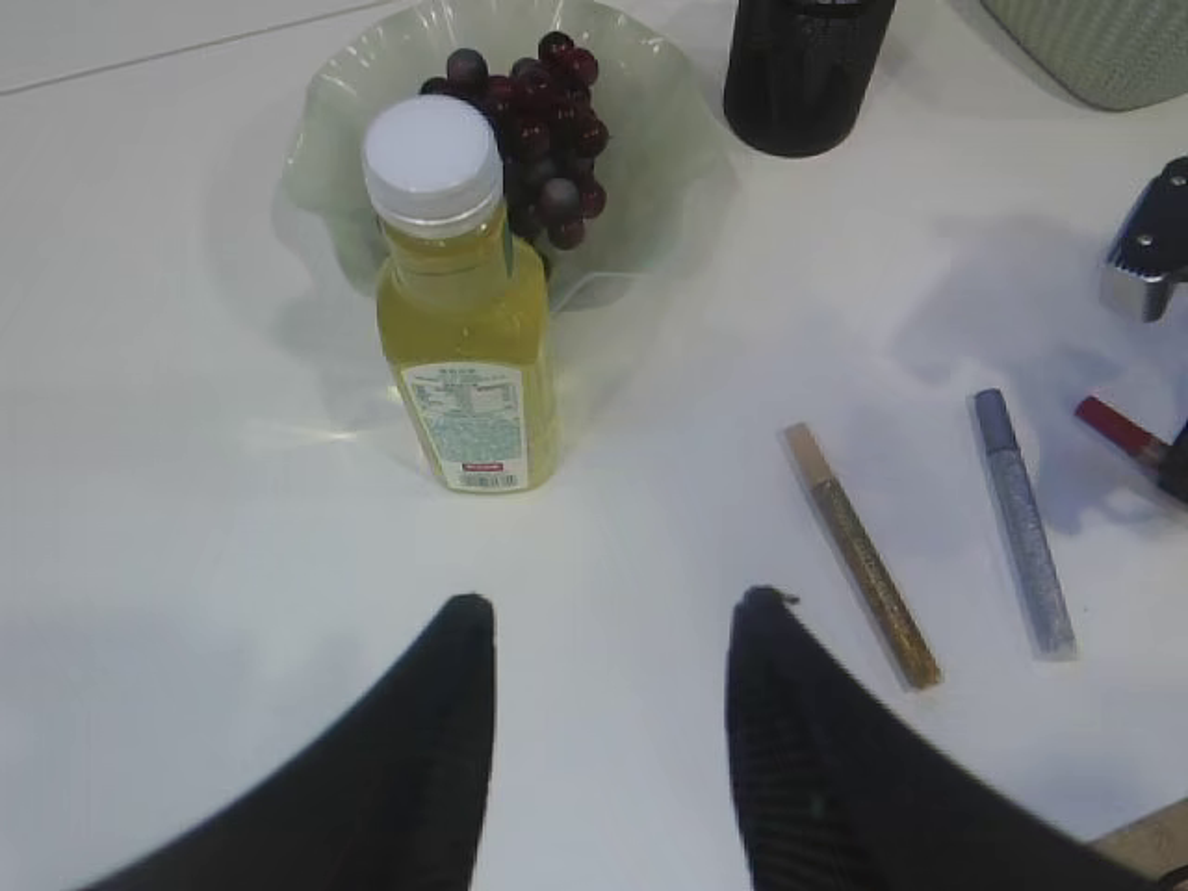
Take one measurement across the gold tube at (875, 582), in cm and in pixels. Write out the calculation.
Physical size: about 13.0 cm
Opposite edges: (793, 427), (929, 685)
Apparent size = sqrt((929 - 793)^2 + (685 - 427)^2) = 292 px
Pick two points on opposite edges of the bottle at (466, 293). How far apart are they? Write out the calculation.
Physical size: about 5.9 cm
Opposite edges: (377, 302), (544, 287)
Apparent size = sqrt((544 - 377)^2 + (302 - 287)^2) = 168 px
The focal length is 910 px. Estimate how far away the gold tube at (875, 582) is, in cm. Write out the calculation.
Distance = focal length * physical size / apparent size = 910 * 13.0 / 292 = 40.5 cm
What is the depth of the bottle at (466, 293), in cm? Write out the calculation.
Distance = focal length * physical size / apparent size = 910 * 5.9 / 168 = 32.0 cm
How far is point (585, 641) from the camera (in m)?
0.403
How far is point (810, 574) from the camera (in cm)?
41.6
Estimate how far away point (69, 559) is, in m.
0.421
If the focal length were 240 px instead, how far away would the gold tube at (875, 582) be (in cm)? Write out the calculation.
Distance = focal length * physical size / apparent size = 240 * 13.0 / 292 = 10.7 cm
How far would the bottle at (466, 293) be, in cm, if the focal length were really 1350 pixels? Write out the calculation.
Distance = focal length * physical size / apparent size = 1350 * 5.9 / 168 = 47.4 cm
